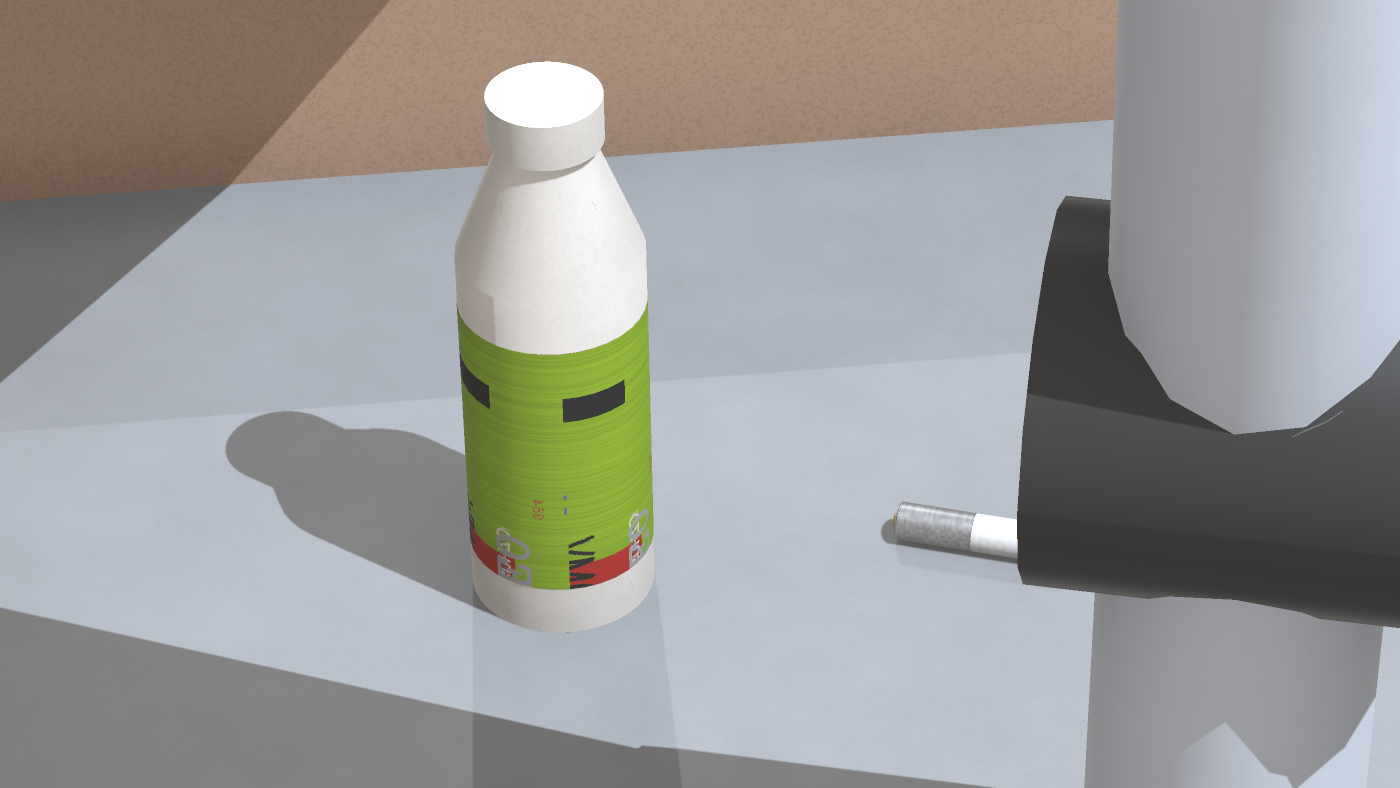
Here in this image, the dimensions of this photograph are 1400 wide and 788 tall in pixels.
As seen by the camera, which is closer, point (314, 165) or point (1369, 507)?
point (1369, 507)

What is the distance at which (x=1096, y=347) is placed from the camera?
2.963 feet

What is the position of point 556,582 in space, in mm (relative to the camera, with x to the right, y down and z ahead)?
(-38, 50, 1169)

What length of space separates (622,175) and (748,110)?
0.044m

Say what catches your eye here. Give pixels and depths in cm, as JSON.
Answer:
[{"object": "bottle", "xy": [554, 362], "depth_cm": 112.5}]

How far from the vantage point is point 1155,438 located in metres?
0.901

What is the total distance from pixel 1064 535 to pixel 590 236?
23.2 cm

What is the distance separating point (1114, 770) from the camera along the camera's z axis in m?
0.978

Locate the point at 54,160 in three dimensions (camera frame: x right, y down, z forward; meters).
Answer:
(-0.196, -0.071, 1.337)

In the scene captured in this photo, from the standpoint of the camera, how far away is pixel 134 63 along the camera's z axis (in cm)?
131.9

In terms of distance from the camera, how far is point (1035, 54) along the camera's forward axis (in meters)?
1.353

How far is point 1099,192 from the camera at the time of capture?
4.396ft

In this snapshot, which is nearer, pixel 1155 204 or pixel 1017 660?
pixel 1155 204

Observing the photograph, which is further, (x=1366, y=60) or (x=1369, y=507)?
(x=1369, y=507)

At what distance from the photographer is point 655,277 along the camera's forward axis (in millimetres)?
1308

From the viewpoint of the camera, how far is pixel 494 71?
1.335 m

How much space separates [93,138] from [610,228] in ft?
0.895

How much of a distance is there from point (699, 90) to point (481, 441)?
229mm
